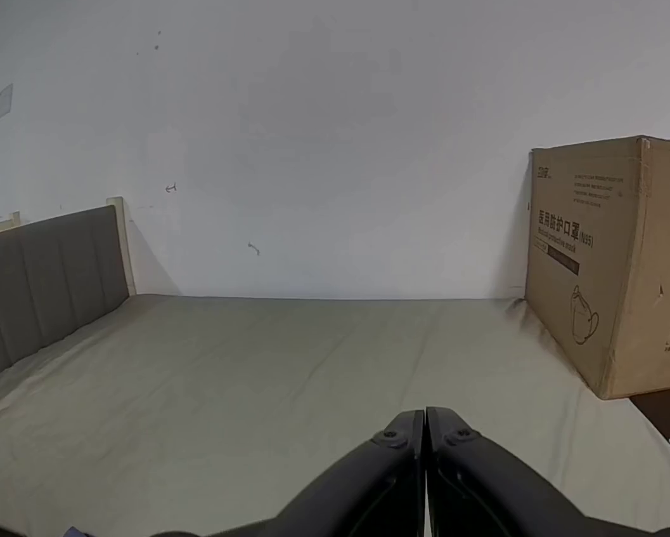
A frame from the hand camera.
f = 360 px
> More than 200mm between the camera and pixel (530,429)?
Yes
> More than 460mm between the camera and pixel (403,195)?
Yes
> More than 800mm between the camera and pixel (431,202)?
Yes
> More than 2000mm between the camera and pixel (414,262)?
No
> More than 600mm between the camera and pixel (288,225)?
Yes
> More than 410mm between the camera and pixel (425,324)?
Yes
